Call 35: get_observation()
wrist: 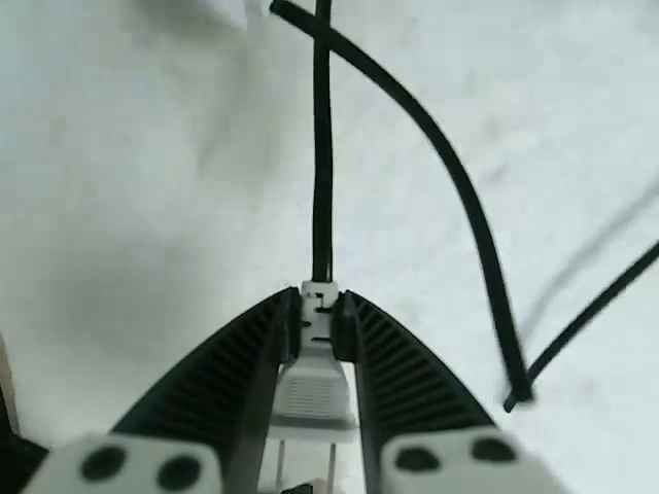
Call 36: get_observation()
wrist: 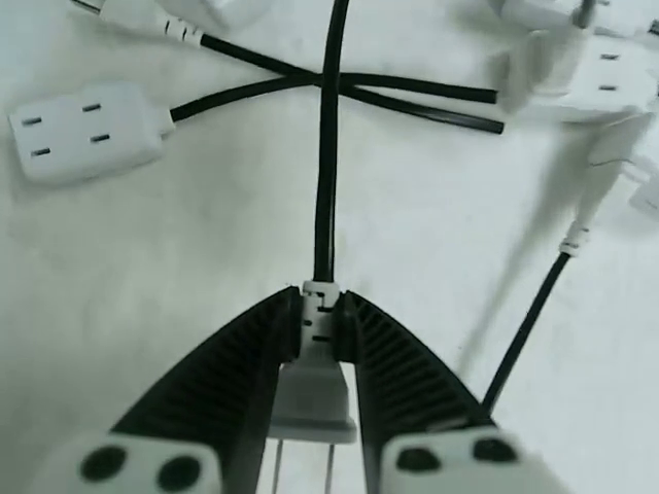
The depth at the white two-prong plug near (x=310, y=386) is 13 cm.
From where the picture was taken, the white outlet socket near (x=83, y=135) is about 19 cm away.
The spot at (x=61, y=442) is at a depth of 19 cm.
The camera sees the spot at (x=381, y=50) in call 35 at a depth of 16 cm.
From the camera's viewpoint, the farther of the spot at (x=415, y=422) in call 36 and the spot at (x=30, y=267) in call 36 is the spot at (x=30, y=267) in call 36.
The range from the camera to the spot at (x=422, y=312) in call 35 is 19 cm.
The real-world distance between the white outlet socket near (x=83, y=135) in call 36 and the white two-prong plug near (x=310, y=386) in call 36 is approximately 14 cm.
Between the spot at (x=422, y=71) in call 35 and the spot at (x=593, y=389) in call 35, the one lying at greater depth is the spot at (x=593, y=389) in call 35.
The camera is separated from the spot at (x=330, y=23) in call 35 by 15 cm.
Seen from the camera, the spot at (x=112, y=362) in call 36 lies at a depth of 19 cm.
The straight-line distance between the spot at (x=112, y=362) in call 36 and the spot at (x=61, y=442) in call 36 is 4 cm.
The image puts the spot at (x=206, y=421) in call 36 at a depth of 8 cm.
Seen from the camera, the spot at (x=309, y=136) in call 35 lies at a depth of 17 cm.
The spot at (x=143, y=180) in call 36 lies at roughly 19 cm from the camera.
